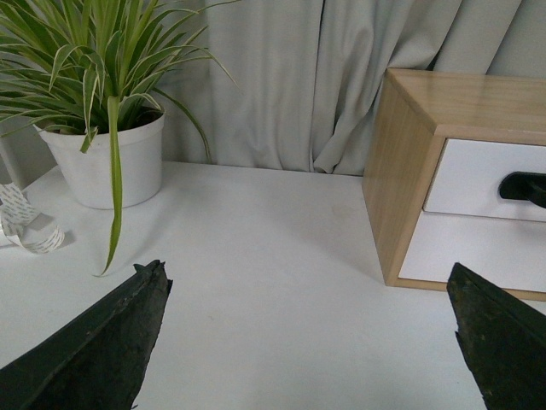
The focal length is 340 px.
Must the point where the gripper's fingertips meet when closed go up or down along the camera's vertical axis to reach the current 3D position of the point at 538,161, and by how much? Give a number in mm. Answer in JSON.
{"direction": "up", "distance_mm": 62}

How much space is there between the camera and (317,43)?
50.3cm

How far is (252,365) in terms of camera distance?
32.5 cm

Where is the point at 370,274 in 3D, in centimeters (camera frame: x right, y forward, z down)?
(12.5, 43.4, 8.3)

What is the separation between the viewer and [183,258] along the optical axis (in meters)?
0.443

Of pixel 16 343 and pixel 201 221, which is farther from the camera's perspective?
pixel 201 221

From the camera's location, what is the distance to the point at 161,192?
574 mm

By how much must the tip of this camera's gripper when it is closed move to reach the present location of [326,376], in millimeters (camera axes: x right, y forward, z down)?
(40, 218, 139)

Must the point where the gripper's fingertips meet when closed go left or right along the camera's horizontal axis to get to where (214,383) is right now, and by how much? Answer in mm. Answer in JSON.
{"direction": "left", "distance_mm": 63}

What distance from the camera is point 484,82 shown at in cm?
46.2

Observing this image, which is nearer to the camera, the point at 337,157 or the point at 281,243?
the point at 281,243

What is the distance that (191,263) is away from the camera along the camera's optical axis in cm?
43.7

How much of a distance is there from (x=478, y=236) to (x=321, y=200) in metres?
0.265

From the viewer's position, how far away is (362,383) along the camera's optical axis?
1.031 ft

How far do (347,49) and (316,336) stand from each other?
15.67 inches

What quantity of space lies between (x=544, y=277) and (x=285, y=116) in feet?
1.420

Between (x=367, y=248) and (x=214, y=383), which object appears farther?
(x=367, y=248)

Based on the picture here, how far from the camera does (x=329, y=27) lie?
1.603ft

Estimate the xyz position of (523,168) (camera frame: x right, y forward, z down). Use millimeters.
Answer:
(231, 311, -38)

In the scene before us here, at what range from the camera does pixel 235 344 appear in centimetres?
34.3

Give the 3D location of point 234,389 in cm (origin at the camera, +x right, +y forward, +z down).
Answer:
(-3.5, 30.5, 16.1)

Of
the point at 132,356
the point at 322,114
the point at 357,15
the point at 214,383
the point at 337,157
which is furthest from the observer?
the point at 337,157

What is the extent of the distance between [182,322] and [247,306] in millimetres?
73

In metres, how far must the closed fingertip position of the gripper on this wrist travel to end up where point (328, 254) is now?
0.371

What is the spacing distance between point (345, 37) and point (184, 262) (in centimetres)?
38.8

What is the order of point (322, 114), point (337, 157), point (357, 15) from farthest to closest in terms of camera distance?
point (337, 157) → point (322, 114) → point (357, 15)

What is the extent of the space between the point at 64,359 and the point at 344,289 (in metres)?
0.377
